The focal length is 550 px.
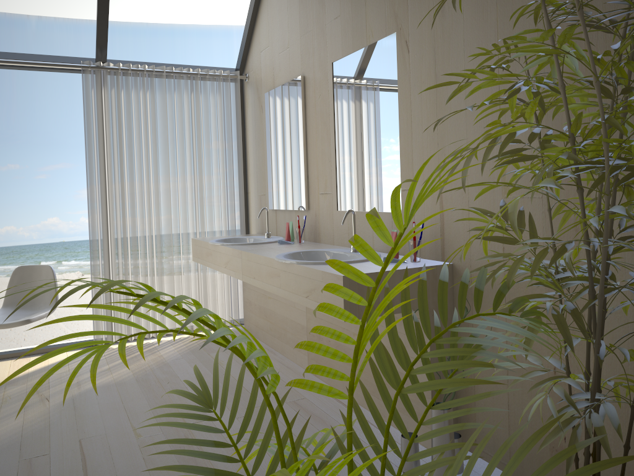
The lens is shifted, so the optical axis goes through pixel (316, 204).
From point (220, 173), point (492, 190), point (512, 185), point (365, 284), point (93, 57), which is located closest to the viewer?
point (365, 284)

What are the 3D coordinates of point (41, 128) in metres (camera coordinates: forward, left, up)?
(13.12, 6.59, 1.83)

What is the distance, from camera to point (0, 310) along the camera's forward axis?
3558 mm

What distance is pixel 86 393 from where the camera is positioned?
3.11 m

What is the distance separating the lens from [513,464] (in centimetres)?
69

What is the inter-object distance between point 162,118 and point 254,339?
12.3 ft

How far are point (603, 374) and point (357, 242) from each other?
1.48 m

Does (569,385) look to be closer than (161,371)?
Yes

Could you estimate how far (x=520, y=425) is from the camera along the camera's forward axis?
2014 mm

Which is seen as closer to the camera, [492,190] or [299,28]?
[492,190]

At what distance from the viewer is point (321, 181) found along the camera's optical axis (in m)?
3.38

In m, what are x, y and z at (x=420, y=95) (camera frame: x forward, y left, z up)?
(2.47, -0.46, 0.49)

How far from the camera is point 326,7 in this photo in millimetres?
3227

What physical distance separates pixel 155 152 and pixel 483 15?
283cm

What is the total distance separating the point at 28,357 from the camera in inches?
153

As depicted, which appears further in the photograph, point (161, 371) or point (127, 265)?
point (127, 265)

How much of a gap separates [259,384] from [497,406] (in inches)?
64.9

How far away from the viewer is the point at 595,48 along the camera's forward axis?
1676 mm

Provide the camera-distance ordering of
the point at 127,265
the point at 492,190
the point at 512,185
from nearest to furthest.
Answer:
1. the point at 512,185
2. the point at 492,190
3. the point at 127,265

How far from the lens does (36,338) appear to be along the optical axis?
516 inches

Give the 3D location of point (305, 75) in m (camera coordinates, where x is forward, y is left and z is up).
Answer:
(3.52, 0.07, 0.83)

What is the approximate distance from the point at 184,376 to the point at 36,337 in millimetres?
11594

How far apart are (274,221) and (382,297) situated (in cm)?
205
